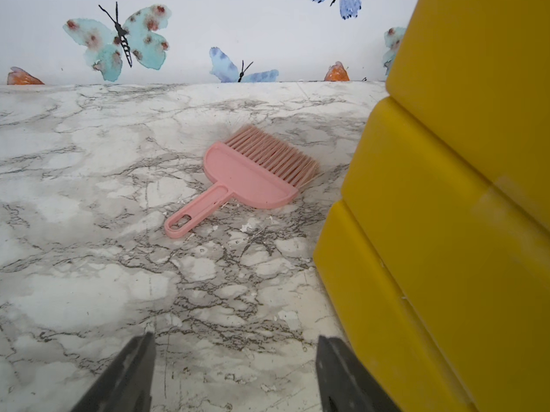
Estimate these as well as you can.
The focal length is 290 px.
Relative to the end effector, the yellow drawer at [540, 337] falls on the right.
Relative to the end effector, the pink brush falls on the right.
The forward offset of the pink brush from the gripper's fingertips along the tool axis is 9.3 in.
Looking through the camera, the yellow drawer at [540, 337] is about 3.8 in away.
